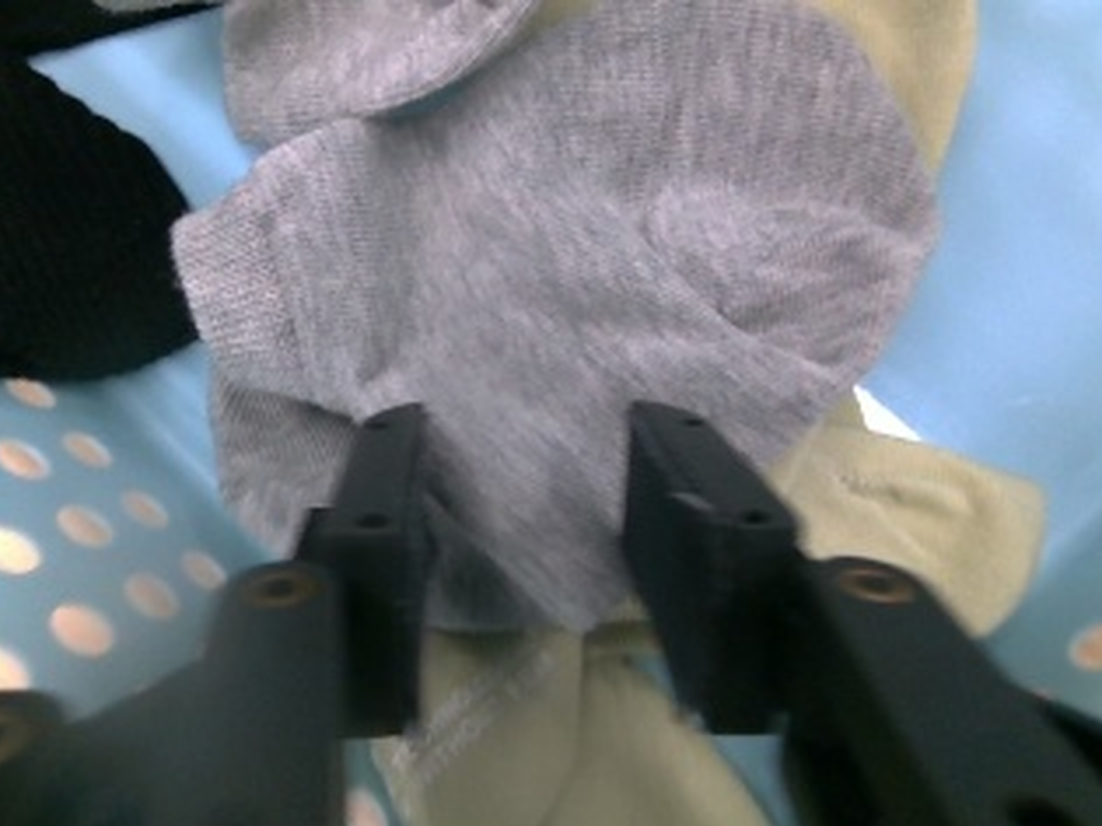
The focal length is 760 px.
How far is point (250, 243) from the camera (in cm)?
10.1
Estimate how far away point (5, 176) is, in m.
0.136
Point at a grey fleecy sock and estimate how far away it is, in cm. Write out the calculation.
Location: (722, 271)
Edges: (224, 479), (923, 166)
Size in the image = sqrt((923 - 224)^2 + (479 - 166)^2) = 766 px
True size: about 10.7 cm
Distance from the camera = focal length * true size / size in the image = 760 * 10.7 / 766 = 10.6 cm
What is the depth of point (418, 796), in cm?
10.5
